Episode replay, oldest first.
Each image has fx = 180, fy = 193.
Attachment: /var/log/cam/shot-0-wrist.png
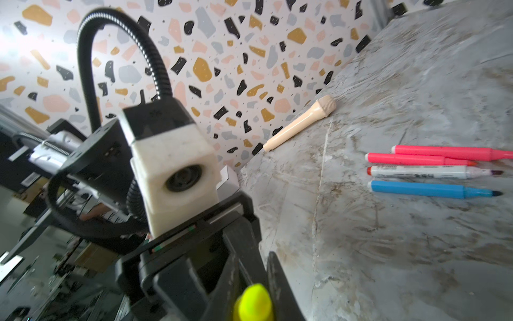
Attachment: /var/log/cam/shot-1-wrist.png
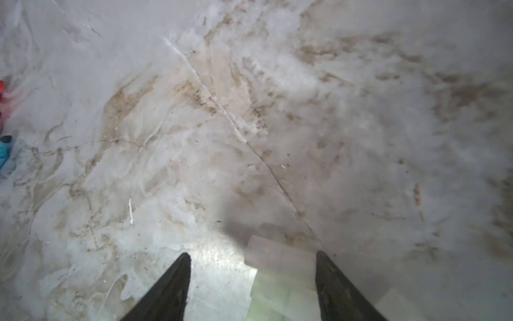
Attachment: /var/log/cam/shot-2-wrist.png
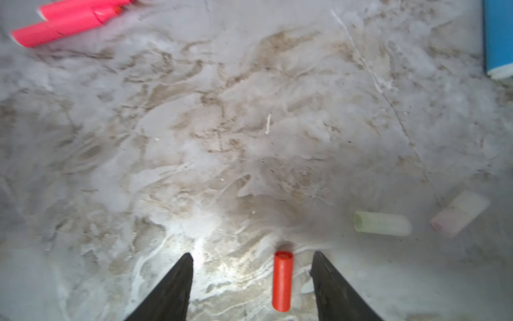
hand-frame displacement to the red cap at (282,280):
right: 23 millimeters; down: 56 millimeters; forward: 25 millimeters
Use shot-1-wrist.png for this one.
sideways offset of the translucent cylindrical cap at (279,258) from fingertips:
right: 15 millimeters
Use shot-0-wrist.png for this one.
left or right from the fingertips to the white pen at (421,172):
right
